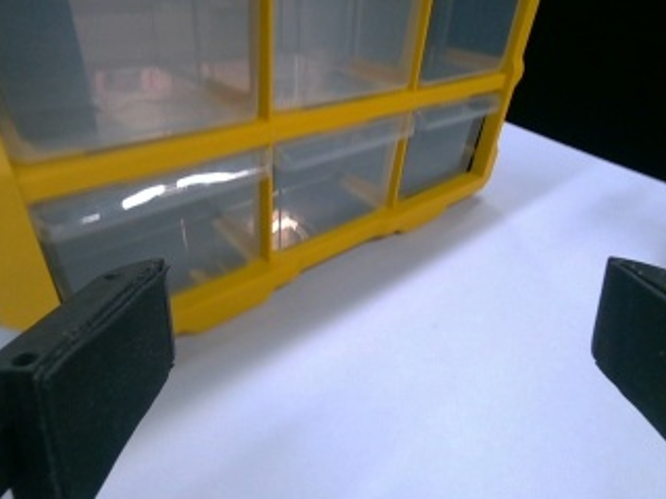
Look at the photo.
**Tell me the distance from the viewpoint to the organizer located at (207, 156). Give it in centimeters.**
About 22 cm.

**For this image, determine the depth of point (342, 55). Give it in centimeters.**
Point (342, 55) sits about 26 cm away.

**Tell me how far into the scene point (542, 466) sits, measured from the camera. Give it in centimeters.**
Roughly 22 cm from the viewpoint.

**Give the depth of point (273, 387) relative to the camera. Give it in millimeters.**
Looks like 247 mm.

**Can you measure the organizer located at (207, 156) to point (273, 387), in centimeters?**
About 13 cm apart.

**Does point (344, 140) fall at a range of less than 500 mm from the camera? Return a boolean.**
true

